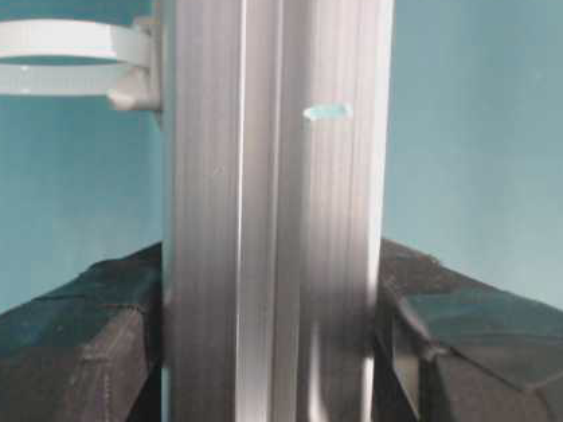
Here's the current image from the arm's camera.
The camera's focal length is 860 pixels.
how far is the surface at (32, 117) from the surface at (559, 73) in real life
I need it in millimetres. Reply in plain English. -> I'd say 185 millimetres.
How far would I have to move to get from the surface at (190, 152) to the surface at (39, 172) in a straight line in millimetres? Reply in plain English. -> It's about 192 millimetres.
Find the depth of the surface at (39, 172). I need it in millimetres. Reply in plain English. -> I'd say 293 millimetres.
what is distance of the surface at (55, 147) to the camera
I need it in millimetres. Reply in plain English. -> I'd say 292 millimetres.
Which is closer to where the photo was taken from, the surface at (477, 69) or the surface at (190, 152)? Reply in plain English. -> The surface at (190, 152) sits closer.
